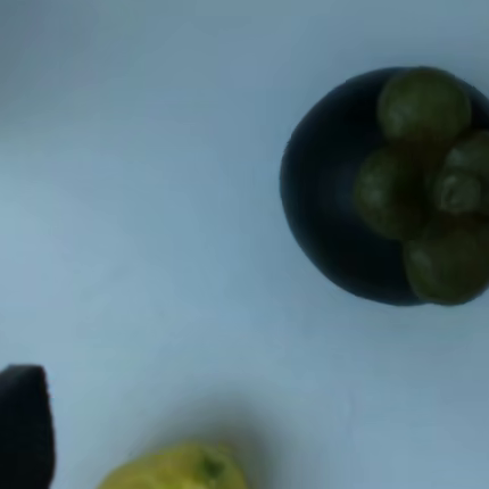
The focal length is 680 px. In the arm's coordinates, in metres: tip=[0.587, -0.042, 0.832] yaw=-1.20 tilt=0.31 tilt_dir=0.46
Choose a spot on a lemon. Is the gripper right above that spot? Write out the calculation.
Lemon: at (189, 465)
Where the gripper would land: (313, 286)
Offset right in the image ≈ -0.038 m
Offset up in the image ≈ -0.048 m
Image right, in the arm's axes = (cos(yaw), sin(yaw)) = (cos(-1.20), sin(-1.20)) = (0.362, -0.932)
Image up, in the arm's axes = (-sin(yaw), cos(yaw)) = (0.932, 0.362)
Move = offset right × image right + offset up × image up = -0.038 × (0.362, -0.932) + (-0.048) × (0.932, 0.362) = (-0.058, 0.018) m
Target = tip + move = (0.587, -0.042) + (-0.058, 0.018) = (0.529, -0.024) m
Length of the move = √((-0.058)² + 0.018²) = 0.061 m
Lined up (within 0.02 m)? 0.061 ≥ 0.02, so no
